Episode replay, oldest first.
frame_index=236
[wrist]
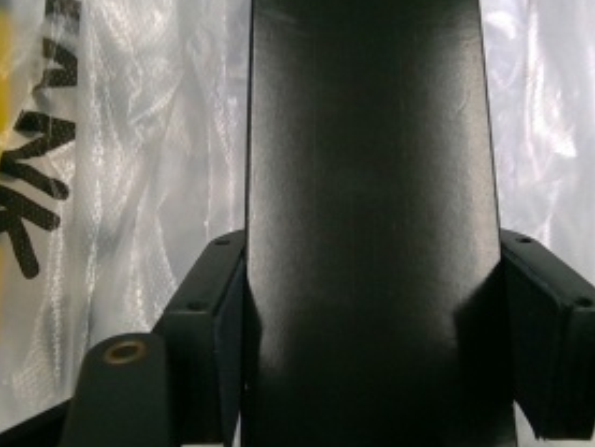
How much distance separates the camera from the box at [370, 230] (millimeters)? 85 mm
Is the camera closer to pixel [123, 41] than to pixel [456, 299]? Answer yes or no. no
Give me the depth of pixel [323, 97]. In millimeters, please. 93 mm
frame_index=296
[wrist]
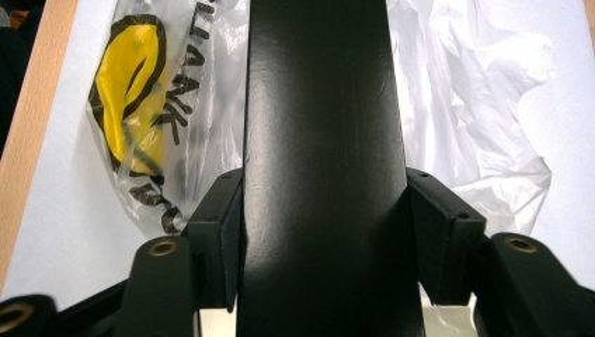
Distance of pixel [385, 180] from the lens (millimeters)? 86 mm
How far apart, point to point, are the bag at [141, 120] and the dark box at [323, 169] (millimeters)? 138 mm
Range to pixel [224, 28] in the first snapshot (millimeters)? 170 mm
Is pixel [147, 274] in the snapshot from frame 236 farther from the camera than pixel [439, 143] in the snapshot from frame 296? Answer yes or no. no
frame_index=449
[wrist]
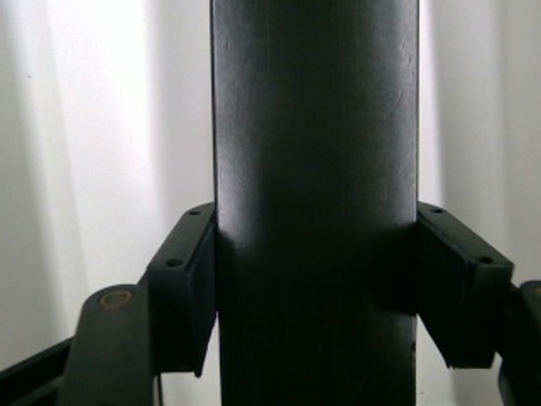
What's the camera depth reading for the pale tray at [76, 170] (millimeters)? 138 mm
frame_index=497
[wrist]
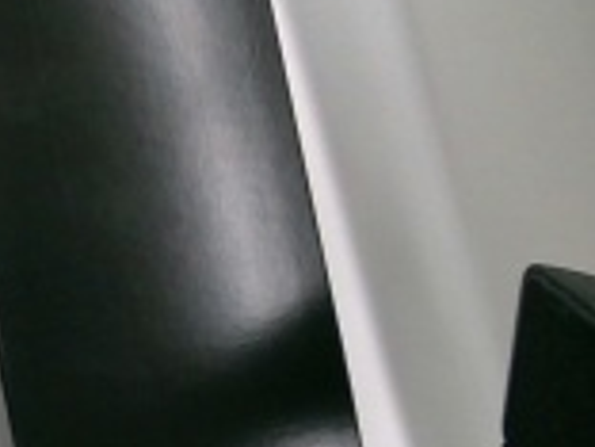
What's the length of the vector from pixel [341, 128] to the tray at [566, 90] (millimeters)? 47 mm
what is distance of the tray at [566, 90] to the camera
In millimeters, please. 165 mm
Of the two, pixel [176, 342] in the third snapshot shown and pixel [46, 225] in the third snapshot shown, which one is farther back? pixel [46, 225] in the third snapshot shown
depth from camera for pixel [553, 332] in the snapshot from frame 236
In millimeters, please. 65 mm
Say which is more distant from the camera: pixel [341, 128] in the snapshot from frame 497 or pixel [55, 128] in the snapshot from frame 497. pixel [341, 128] in the snapshot from frame 497
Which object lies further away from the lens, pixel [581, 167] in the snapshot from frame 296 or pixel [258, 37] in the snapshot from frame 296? pixel [581, 167] in the snapshot from frame 296
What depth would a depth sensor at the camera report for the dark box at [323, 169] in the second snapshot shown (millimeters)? 87 mm
